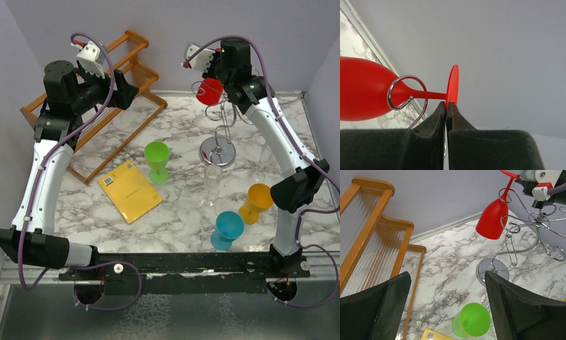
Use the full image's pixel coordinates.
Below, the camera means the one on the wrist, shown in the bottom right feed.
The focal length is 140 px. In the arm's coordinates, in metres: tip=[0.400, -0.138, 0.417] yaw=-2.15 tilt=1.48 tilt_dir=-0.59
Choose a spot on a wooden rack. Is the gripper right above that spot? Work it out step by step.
Wooden rack: pixel (396, 222)
Going straight down, the gripper lands at: (436, 328)
Gap right in the image ≈ -0.162 m
Gap up in the image ≈ 0.303 m
Image right, in the arm's axes = (cos(yaw), sin(yaw)) = (cos(-2.15), sin(-2.15)) = (-0.547, -0.837)
Image up, in the arm's axes = (-sin(yaw), cos(yaw)) = (0.837, -0.547)
Move = gap right · image right + gap up · image up = -0.162 · (-0.547, -0.837) + 0.303 · (0.837, -0.547) = (0.342, -0.030) m
Goal = tip + move = (0.400, -0.138) + (0.342, -0.030) = (0.742, -0.168) m
Length of the move = √(0.342² + (-0.030)²) = 0.343 m
Lined up (within 0.02 m)? 0.343 ≥ 0.02, so no
